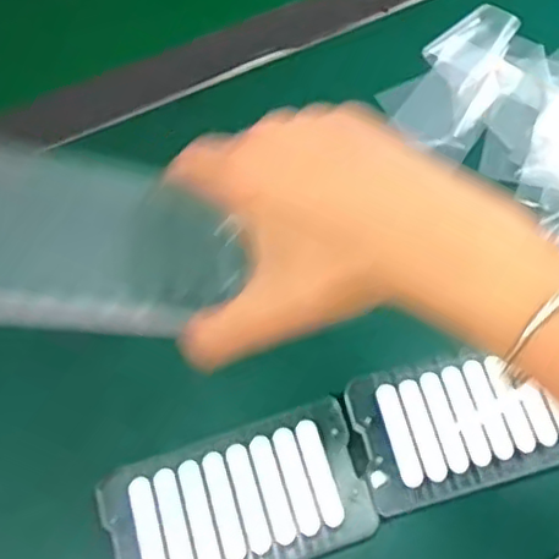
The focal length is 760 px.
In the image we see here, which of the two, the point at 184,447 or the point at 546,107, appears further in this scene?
the point at 546,107

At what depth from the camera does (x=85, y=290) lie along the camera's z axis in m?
0.304

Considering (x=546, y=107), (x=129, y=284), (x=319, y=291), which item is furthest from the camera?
(x=546, y=107)

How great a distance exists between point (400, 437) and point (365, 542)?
0.051m

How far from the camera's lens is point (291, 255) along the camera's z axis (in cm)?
28.6

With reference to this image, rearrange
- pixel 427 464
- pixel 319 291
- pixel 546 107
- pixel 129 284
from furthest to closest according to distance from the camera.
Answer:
pixel 546 107, pixel 427 464, pixel 129 284, pixel 319 291

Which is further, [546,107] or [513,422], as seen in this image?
[546,107]

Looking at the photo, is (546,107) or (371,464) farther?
(546,107)

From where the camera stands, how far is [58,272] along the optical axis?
0.300 meters

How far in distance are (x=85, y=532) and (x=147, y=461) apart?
4.1cm

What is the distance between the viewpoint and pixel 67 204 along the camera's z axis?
1.041ft

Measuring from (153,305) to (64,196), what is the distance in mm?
58

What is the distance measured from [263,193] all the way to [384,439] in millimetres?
160

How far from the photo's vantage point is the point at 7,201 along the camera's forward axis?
30.0 cm

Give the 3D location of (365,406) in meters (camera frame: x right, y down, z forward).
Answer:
(0.044, 0.065, 0.398)

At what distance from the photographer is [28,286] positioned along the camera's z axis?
0.969 ft

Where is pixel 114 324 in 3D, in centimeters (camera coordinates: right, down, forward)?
(-6.5, 1.7, 31.2)

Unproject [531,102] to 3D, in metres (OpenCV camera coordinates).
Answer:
(0.167, -0.117, 0.485)

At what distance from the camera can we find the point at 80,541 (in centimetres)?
38.1

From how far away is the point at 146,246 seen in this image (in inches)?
12.97

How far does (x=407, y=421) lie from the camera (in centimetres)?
39.1

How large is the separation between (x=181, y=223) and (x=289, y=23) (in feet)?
0.780

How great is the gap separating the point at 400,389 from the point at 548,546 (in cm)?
10.0
